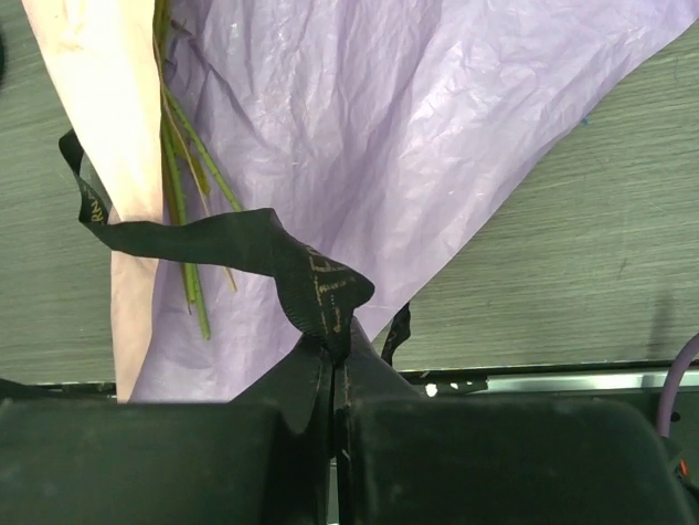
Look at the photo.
Question: Is the spot at pixel (x=307, y=269) out past 200 millimeters from the camera?
Answer: no

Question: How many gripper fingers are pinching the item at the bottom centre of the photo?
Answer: Two fingers.

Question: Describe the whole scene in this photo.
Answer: A dark gripper at the bottom of the view is holding a black ribbon with gold lettering. Behind it, green stems lie on crumpled lilac and pale peach wrapping sheets. The wrapping rests on a grey-green surface with a fine streaked grain.

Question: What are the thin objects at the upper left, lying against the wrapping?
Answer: They are green plant stems.

Question: how far away is the spot at pixel (x=245, y=25) from the camera in this shot
Answer: 343 millimeters

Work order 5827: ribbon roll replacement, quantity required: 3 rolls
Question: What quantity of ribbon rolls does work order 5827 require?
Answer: Work order 5827 requires 3 rolls.

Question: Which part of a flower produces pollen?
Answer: The anther, which is part of the stamen, produces pollen.

Question: Compute the depth of the spot at pixel (x=398, y=58) in camera coordinates.
Answer: 314 millimeters

Question: Identify the one closer to the camera: the purple paper at (x=378, y=107) or the spot at pixel (x=632, y=65).
Answer: the spot at pixel (x=632, y=65)

